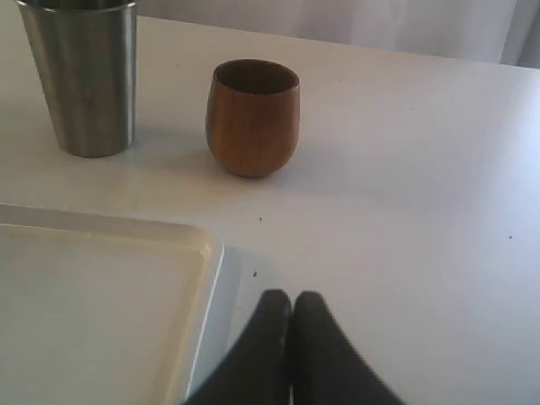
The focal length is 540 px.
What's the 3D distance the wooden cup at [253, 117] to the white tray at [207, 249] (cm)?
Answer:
10.4
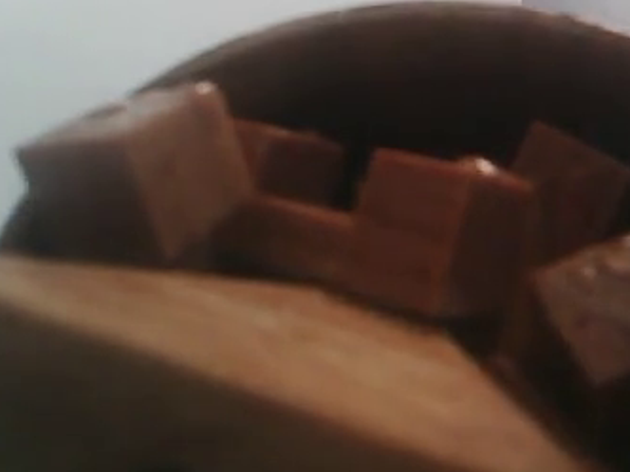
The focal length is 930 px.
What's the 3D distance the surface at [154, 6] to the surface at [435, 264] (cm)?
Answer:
42.8
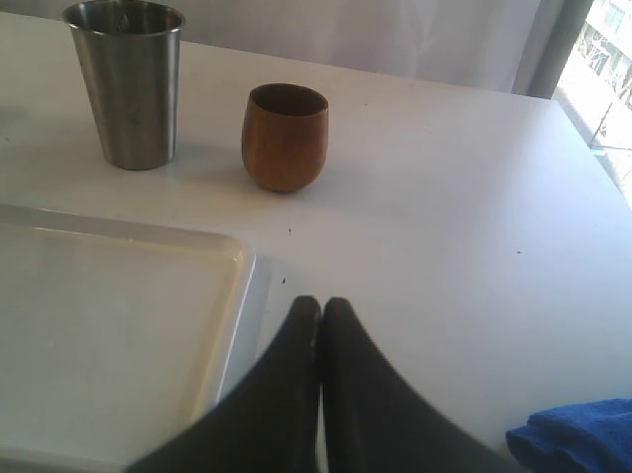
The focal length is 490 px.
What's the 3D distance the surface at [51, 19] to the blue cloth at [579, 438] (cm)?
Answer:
86.1
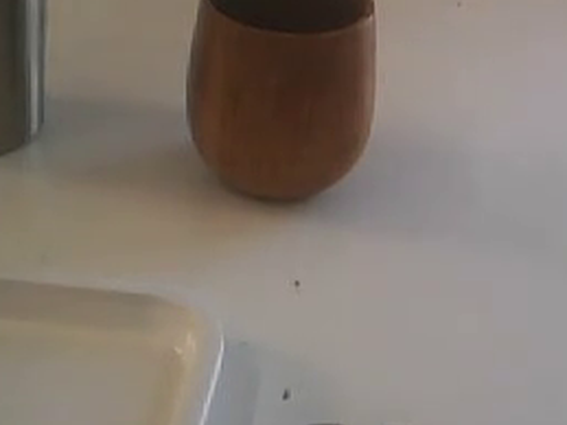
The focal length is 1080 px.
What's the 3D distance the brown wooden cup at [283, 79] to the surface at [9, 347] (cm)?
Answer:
13.4
